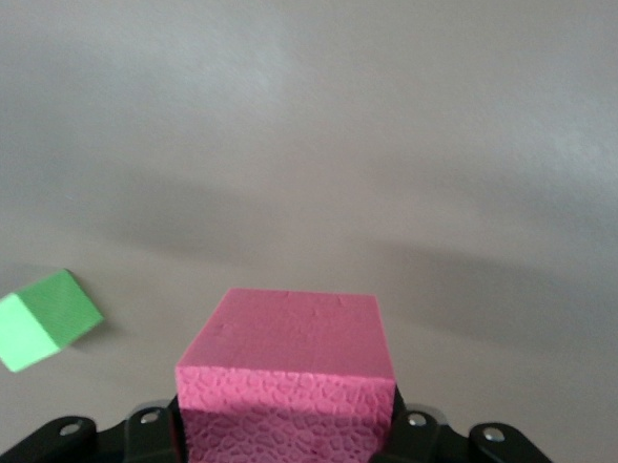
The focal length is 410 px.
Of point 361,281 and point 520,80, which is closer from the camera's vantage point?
point 520,80

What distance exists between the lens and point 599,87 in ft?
0.952

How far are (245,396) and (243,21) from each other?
29.1 centimetres

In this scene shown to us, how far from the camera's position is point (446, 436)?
0.111 meters

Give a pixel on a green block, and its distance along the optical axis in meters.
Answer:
(40,319), 0.350 meters

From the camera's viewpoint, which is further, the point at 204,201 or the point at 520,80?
the point at 204,201

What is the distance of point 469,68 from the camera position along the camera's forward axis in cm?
30.0

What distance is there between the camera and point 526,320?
1.129 feet

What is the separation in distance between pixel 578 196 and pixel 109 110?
15.29 inches

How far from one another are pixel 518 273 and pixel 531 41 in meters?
0.179

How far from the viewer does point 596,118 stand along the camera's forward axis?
0.296 metres

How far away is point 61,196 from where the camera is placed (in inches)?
14.81

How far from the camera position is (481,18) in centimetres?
29.0

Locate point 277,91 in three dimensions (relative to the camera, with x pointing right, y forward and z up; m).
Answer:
(-0.024, 0.325, 0.110)

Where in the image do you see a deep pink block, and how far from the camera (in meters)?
(284,388), 0.110 meters

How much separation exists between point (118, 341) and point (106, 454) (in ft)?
1.117

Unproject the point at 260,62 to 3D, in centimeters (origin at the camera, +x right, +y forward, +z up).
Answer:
(-3.8, 32.1, 13.2)

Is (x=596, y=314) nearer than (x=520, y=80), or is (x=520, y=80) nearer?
(x=520, y=80)

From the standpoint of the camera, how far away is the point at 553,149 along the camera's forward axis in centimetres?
30.6
